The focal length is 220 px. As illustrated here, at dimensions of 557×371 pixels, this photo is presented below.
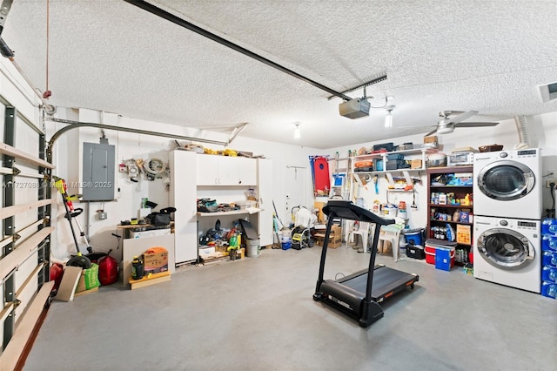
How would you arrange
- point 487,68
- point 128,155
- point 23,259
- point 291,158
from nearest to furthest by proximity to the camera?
point 23,259 < point 487,68 < point 128,155 < point 291,158

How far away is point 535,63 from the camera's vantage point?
2098mm

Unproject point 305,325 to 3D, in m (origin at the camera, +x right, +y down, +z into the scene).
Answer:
(0.29, 1.48, 2.33)

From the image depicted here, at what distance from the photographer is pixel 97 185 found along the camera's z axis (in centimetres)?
348

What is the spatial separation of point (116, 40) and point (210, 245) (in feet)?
11.6

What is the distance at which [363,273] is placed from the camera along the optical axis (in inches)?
131

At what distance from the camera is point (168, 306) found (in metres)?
2.67

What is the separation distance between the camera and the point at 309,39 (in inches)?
70.6

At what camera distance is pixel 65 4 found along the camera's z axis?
57.4 inches

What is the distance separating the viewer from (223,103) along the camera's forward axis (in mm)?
3193

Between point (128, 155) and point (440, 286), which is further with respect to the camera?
point (128, 155)

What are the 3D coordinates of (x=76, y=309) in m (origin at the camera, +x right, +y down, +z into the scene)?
(-2.39, 1.46, 2.60)

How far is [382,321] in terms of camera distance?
241 cm

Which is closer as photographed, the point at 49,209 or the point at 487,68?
the point at 487,68

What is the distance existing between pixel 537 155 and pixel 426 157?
5.52 feet

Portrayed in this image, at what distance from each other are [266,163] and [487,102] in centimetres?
389

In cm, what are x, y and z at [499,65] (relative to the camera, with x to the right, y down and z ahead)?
(216, -117, 216)

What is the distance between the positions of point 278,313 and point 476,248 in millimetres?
3379

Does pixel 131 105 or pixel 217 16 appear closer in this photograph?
pixel 217 16

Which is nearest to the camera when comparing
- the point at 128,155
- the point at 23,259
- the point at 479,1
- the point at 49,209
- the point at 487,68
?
the point at 479,1

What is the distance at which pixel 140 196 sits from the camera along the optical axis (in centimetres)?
398

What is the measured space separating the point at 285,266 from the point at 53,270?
3351mm

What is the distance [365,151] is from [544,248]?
3444 millimetres
